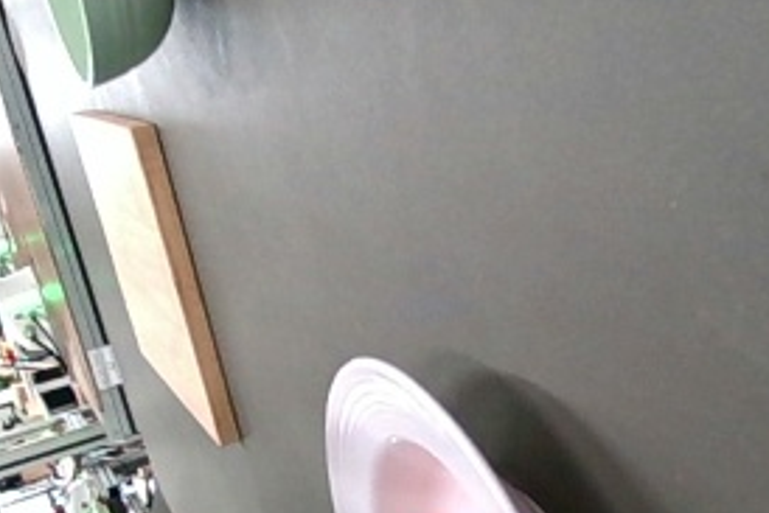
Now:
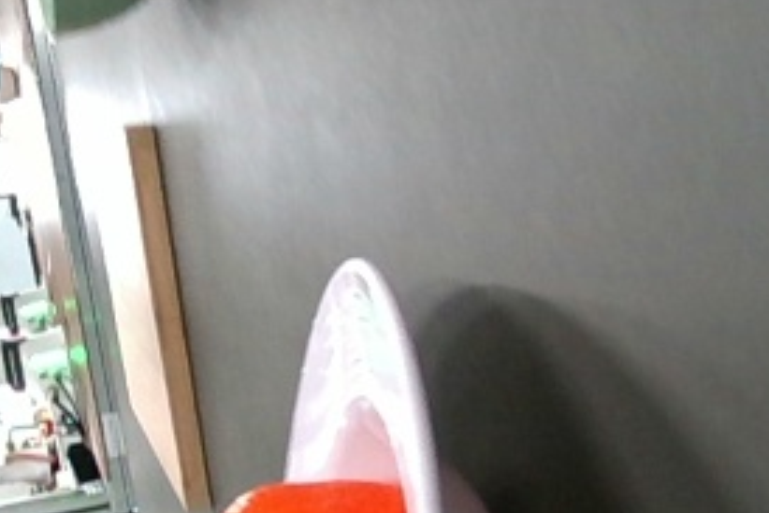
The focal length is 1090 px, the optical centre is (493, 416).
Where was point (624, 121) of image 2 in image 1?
[553, 234]
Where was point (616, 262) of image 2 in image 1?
[555, 308]
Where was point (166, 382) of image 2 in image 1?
[190, 340]
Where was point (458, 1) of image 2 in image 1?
[443, 134]
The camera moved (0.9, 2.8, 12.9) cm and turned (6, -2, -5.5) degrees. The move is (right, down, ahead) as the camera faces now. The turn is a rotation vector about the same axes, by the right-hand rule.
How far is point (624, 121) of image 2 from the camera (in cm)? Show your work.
Match in image 1: (553, 234)
Lens distortion: small
Corrected for the turn = (553, 234) rotated by (-6, 2, 5.5) degrees = (602, 358)
Shift in y = 358 - 121 = 237 px
Pixels from centre = 358 - 416 = -58 px
Depth = (focal length * move down - pixels from centre * move ahead) / shift = (1090 * 2.8 - (-58) * 12.9) / 237 = (3052 - (-748.2)) / 237 = 3800.2 / 237 = 16.0 cm
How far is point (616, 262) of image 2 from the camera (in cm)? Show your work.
Match in image 1: (555, 308)
Lens distortion: small
Corrected for the turn = (555, 308) rotated by (-6, 2, 5.5) degrees = (597, 430)
Shift in y = 430 - 262 = 168 px
Pixels from centre = 430 - 416 = 14 px
Depth = (focal length * move down - pixels from centre * move ahead) / shift = (1090 * 2.8 - 14 * 12.9) / 168 = (3052 - 180.6) / 168 = 2871.4 / 168 = 17.1 cm
